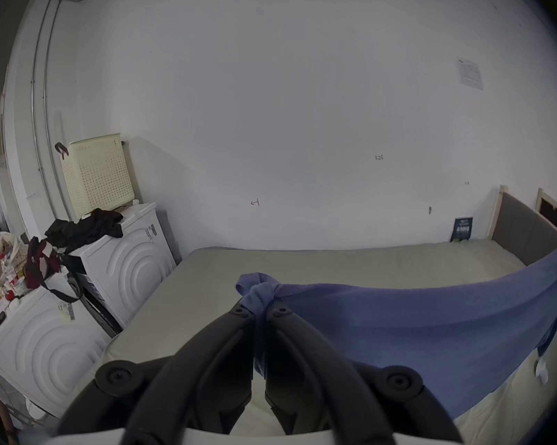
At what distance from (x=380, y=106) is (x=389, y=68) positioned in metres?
0.205

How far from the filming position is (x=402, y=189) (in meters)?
0.866

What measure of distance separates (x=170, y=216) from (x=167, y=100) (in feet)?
2.397

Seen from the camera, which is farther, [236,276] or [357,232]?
[357,232]

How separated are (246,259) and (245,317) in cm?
95.1

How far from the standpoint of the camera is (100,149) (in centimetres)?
73.4

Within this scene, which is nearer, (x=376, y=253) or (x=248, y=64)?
(x=248, y=64)

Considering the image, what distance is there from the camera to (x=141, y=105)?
84.4 cm

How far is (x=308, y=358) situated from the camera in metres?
0.060

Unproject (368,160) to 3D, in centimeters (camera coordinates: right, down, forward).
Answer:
(43.1, -29.0, 84.0)

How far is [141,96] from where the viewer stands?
0.818 meters

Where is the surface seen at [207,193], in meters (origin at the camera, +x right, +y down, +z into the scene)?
(-0.394, -0.163, 1.041)

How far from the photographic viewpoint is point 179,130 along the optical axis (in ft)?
2.954

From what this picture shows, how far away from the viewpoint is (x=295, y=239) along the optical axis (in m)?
1.079

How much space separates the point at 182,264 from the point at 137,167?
0.725 meters

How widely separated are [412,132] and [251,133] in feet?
2.573

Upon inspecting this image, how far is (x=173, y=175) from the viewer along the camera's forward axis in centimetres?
102.5

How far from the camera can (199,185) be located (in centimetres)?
102.8

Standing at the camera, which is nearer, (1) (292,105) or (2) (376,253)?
(1) (292,105)

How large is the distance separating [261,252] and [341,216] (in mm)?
468

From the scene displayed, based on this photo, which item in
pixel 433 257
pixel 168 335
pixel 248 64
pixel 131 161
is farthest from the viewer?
pixel 131 161

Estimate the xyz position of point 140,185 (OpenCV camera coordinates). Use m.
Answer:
(-0.924, -0.251, 1.089)

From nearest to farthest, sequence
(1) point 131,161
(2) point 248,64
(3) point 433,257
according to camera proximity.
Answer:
(2) point 248,64
(3) point 433,257
(1) point 131,161
